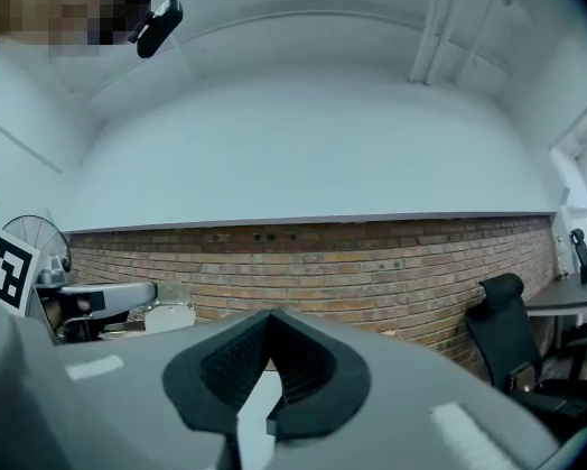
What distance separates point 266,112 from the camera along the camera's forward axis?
0.997 m

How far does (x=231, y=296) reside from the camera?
82.0cm

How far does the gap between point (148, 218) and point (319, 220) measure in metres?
1.005

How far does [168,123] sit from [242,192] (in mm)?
1104

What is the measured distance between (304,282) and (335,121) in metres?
0.985

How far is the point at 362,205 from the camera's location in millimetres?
788

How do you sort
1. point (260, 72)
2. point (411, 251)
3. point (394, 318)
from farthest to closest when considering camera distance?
1. point (260, 72)
2. point (411, 251)
3. point (394, 318)

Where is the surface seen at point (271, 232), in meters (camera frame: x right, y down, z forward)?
(-0.118, -0.012, 0.908)

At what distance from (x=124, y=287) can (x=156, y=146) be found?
145.0 cm

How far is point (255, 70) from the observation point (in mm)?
1213

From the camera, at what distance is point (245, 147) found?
910mm

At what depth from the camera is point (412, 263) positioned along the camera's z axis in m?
0.838

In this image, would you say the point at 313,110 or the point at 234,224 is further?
the point at 313,110

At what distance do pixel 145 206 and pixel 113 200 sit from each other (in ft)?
1.449

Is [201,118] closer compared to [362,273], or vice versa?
[362,273]

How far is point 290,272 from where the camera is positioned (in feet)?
2.787

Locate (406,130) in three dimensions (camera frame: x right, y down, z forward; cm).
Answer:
(77.5, -67.6, 93.0)

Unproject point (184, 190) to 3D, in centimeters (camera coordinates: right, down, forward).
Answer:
(-63.6, -26.1, 84.5)

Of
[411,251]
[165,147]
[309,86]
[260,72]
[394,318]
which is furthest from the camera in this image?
[260,72]

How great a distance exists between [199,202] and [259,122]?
0.656m

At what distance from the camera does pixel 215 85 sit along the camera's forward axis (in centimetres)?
116.5

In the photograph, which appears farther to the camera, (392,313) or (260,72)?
(260,72)

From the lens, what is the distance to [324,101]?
3.341 ft
